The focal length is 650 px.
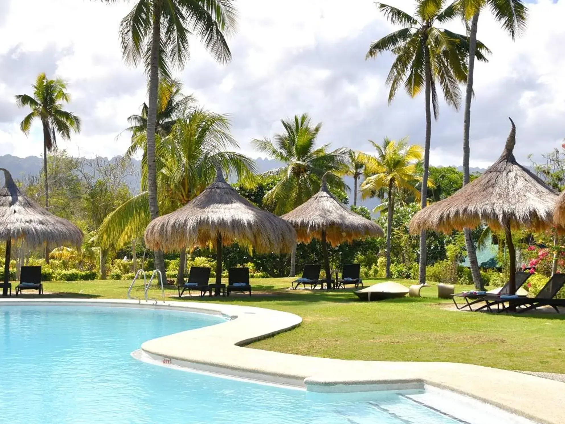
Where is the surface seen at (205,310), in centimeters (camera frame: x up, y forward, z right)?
(-207, 1349, -163)

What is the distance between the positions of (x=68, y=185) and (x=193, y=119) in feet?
87.7

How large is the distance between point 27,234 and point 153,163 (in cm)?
401

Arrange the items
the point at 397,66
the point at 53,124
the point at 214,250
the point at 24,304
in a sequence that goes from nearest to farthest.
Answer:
the point at 24,304, the point at 397,66, the point at 214,250, the point at 53,124

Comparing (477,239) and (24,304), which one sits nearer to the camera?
(24,304)

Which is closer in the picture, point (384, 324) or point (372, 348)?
point (372, 348)

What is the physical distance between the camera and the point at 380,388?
20.0 ft

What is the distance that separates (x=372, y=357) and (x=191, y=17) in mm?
14906

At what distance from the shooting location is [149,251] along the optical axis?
3062cm

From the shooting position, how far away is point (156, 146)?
22.7 m

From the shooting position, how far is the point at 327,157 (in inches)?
1125

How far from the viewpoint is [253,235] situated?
55.1 ft

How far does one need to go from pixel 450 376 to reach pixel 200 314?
25.7 ft

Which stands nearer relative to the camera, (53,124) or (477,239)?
(477,239)

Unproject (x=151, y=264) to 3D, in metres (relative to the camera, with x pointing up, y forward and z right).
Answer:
(-2.26, 27.68, -5.65)

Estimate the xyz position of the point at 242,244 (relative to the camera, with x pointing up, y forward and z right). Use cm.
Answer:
(-94, 1872, -118)

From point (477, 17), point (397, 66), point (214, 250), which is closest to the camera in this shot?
point (477, 17)

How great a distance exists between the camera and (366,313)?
41.3 ft

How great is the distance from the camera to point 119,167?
37.9m

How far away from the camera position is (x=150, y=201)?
731 inches

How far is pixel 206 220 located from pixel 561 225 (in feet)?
27.2

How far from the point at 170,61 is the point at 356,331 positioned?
44.2 feet

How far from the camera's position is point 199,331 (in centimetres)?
954
